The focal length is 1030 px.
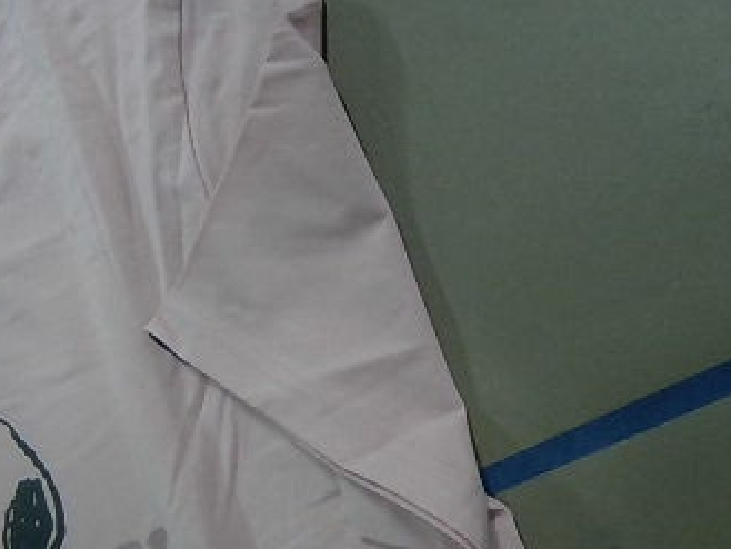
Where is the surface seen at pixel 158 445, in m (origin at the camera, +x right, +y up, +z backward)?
(-0.081, -0.067, -0.404)

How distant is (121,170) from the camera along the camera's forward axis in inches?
16.69

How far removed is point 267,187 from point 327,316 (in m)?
0.057

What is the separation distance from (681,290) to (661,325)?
0.043 ft

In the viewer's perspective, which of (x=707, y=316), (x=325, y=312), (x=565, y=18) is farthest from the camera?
(x=325, y=312)

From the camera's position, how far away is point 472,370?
0.358 m

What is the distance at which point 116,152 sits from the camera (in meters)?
0.426

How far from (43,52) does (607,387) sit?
0.279 meters

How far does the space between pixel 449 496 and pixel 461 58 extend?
154 millimetres

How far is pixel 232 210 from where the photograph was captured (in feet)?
1.313

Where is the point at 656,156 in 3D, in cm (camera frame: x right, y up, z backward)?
(9.5, 3.9, -33.7)

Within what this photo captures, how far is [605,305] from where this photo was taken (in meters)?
0.339

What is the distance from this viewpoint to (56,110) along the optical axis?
0.440 meters

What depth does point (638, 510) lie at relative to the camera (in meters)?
0.330

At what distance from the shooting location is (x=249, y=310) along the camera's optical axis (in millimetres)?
393

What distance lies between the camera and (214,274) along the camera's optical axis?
0.401 m

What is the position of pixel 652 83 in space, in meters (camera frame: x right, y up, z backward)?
(0.095, 0.063, -0.339)

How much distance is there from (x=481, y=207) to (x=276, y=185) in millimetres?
82

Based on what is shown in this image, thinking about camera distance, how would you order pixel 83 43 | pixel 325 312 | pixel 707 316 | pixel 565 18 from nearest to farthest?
pixel 707 316, pixel 565 18, pixel 325 312, pixel 83 43

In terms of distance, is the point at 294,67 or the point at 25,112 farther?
the point at 25,112

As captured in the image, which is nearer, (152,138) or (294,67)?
(294,67)

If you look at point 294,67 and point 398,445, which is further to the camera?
point 294,67

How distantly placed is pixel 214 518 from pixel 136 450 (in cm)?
4.4
